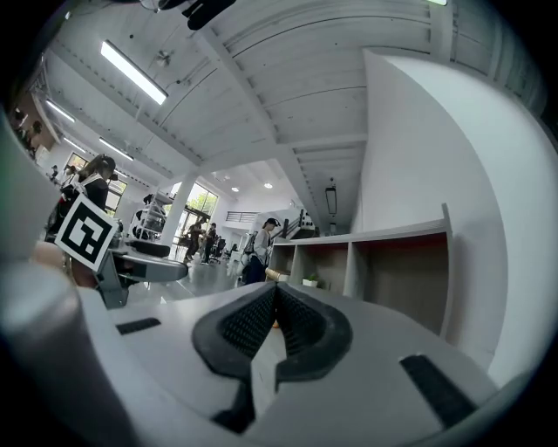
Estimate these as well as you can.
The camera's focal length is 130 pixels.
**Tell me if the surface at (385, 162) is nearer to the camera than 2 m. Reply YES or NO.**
YES

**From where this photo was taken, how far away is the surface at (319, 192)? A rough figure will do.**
About 3.0 m

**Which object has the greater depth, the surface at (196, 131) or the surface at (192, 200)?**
The surface at (192, 200)

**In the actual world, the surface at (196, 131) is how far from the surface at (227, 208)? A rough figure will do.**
About 3.9 m

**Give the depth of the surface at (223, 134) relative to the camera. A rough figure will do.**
About 1.9 m

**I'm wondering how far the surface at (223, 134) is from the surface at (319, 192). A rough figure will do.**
About 2.4 m

